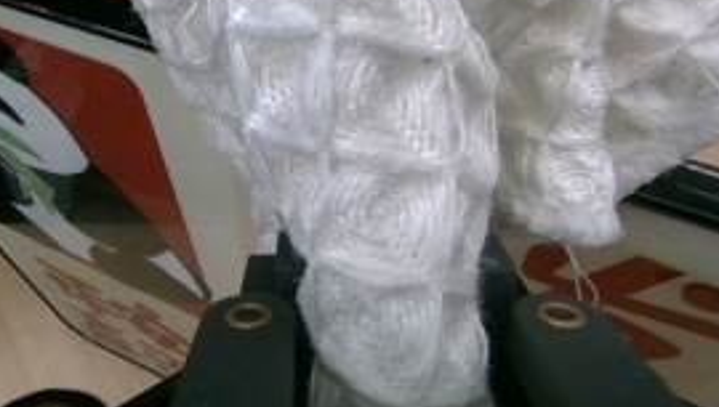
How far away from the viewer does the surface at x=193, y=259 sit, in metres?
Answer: 0.196 metres
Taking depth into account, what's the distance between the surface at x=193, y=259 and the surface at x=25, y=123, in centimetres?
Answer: 6.8 centimetres
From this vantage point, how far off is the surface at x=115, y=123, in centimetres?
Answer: 14.7 centimetres
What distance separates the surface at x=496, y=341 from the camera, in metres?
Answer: 0.079 metres
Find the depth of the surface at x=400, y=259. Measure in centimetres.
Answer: 6.5 centimetres
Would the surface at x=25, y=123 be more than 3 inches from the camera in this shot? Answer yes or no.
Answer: yes
